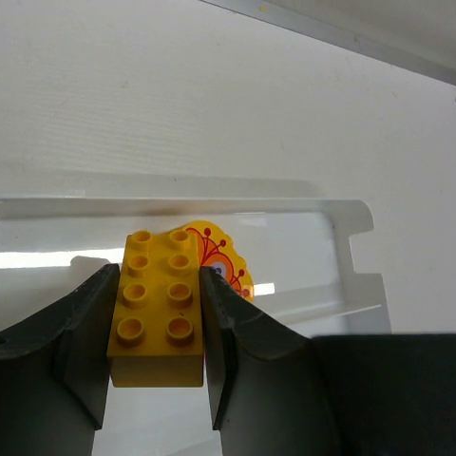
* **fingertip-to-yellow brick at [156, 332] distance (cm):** 3
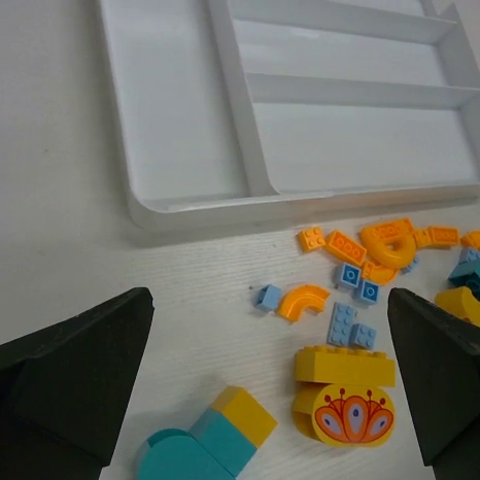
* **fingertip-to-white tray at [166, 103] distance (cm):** 21
